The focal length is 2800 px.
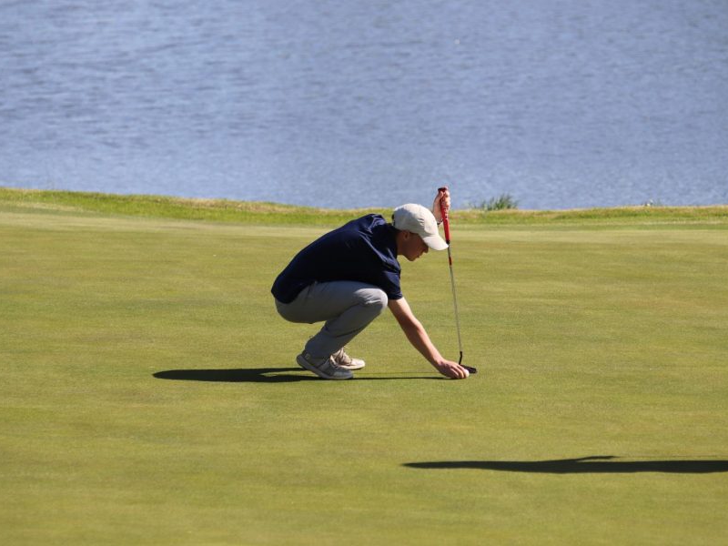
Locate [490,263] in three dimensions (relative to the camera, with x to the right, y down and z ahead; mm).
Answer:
(1216, -92, 27027)

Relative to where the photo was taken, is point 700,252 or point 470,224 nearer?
point 700,252

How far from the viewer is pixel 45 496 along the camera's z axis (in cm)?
1086

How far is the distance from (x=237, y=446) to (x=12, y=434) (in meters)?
1.11

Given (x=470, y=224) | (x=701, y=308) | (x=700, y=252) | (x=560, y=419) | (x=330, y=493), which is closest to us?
(x=330, y=493)

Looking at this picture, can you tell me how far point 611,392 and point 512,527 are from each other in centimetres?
534

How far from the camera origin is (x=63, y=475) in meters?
11.5

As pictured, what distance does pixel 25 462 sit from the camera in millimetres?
11974

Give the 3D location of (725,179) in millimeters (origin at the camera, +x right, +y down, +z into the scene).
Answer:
(9601, -2476, 74338)

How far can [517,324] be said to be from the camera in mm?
20433

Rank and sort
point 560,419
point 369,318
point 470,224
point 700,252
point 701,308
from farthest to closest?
point 470,224 > point 700,252 > point 701,308 > point 369,318 > point 560,419

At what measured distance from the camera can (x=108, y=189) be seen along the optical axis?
7515 centimetres

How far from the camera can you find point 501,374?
16.6m

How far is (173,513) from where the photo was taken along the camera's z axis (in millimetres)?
10386

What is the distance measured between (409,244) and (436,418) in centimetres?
239

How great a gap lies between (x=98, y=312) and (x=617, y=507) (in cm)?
1015

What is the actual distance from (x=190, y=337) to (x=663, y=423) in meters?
5.76

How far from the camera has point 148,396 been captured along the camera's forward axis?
15075mm

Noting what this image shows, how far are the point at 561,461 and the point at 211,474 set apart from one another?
1.62m

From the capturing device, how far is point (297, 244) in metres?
30.1

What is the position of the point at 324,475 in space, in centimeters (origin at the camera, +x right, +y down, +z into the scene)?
(-17, 84, 1168)

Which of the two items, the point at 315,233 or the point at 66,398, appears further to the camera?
the point at 315,233

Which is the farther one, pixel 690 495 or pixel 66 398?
pixel 66 398
